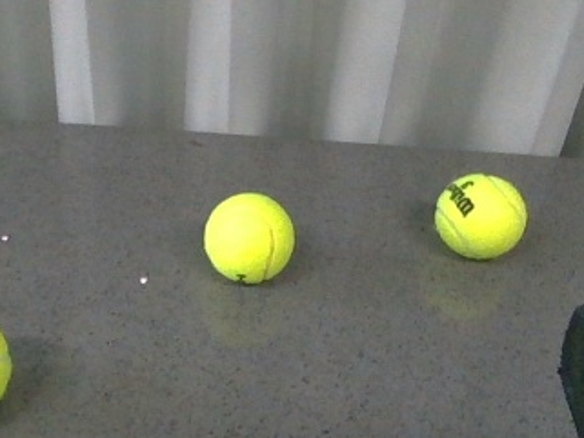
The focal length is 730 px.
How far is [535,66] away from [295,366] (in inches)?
16.23

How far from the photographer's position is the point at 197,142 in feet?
2.412

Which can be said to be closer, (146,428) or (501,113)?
(146,428)

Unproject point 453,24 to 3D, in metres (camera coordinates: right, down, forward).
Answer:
(0.153, -0.186, 0.709)

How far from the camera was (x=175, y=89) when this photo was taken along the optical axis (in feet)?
2.394

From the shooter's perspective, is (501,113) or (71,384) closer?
(71,384)

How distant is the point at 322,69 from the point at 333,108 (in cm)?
4.2

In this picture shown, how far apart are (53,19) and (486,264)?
17.72 inches

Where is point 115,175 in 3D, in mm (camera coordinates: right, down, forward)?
(-164, -40, 660)

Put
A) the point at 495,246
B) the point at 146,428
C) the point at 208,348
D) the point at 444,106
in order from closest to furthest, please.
1. the point at 146,428
2. the point at 208,348
3. the point at 495,246
4. the point at 444,106

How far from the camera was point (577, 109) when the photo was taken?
0.781 meters

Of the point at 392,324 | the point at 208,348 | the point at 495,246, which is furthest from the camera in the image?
the point at 495,246

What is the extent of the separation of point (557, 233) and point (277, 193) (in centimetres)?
24.7

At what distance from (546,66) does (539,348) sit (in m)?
0.309

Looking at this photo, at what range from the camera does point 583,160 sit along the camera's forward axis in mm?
801

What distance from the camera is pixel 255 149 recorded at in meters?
0.735

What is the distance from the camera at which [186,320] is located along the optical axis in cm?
50.9

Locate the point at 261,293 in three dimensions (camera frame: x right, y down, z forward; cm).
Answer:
(-2.4, 5.5, 54.6)

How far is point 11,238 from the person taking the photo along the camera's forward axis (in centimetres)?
55.8

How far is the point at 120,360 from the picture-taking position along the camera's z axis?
0.469 m

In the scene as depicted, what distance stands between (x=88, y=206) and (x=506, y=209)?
341 millimetres

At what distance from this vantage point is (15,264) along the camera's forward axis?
0.533 m

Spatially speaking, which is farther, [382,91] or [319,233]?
[382,91]
